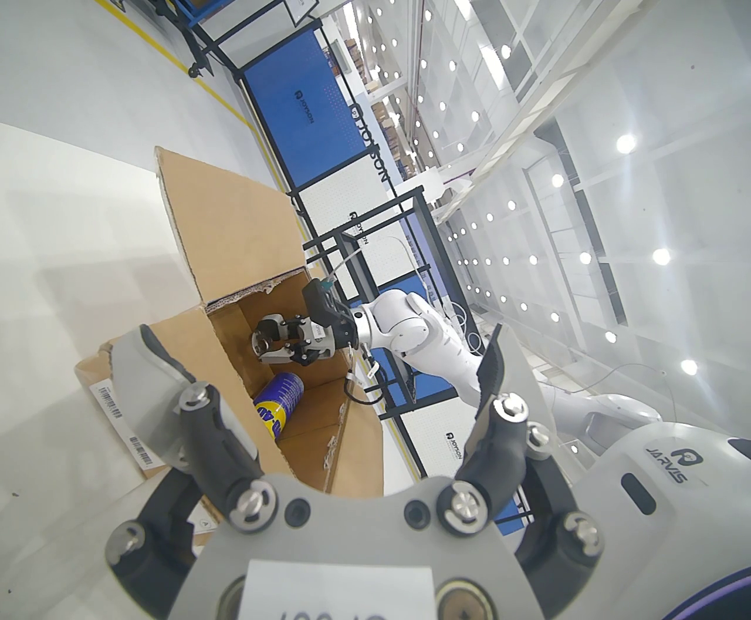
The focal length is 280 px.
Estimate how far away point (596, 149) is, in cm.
365.5
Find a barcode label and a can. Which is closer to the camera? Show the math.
Barcode label: at (102, 390), depth ≈ 25.0 cm
Can: at (280, 397), depth ≈ 44.4 cm
Compare the depths: 25.0 < 44.4
Closer: barcode label
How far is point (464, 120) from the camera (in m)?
5.08
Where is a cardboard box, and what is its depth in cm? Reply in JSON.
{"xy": [233, 226], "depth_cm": 27.3}
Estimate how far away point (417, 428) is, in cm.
318.5
